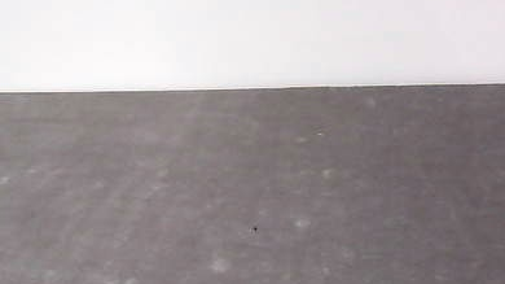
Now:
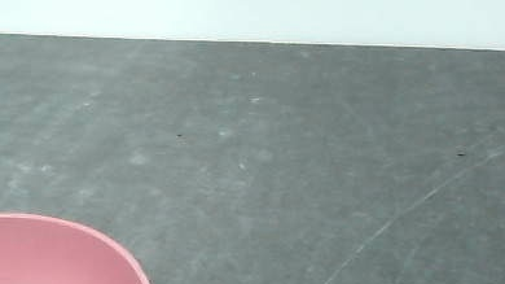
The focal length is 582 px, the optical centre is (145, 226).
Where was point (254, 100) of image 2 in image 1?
[326, 173]
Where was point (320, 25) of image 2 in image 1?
[383, 65]
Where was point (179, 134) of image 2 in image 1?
[255, 227]
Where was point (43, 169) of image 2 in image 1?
[128, 283]
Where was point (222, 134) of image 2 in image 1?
[298, 225]
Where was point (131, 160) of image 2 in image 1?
[212, 266]
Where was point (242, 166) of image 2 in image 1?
[326, 271]
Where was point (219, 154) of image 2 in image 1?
[300, 255]
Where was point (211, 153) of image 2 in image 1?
[292, 253]
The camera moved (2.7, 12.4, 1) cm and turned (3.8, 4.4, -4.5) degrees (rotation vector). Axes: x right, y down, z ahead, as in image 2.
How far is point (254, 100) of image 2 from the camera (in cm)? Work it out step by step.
In image 1: (326, 173)
Lens distortion: small
Without the rotation = (326, 173) rotated by (-3.8, -4.4, 4.5) degrees = (280, 225)
Shift in y = 225 - 100 = 125 px
Pixels from centre = 225 - 226 = -1 px
Depth = (focal length * move down - pixels from centre * move ahead) / shift = (582 * 12.4 - (-1) * 1) / 125 = (7216.8 - (-1)) / 125 = 7217.8 / 125 = 57.7 cm
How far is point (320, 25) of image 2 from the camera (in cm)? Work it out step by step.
In image 1: (383, 65)
Lens distortion: small
Without the rotation = (383, 65) rotated by (-3.8, -4.4, 4.5) degrees = (339, 126)
Shift in y = 126 - 25 = 101 px
Pixels from centre = 126 - 226 = -100 px
Depth = (focal length * move down - pixels from centre * move ahead) / shift = (582 * 12.4 - (-100) * 1) / 101 = (7216.8 - (-100)) / 101 = 7316.8 / 101 = 72.4 cm
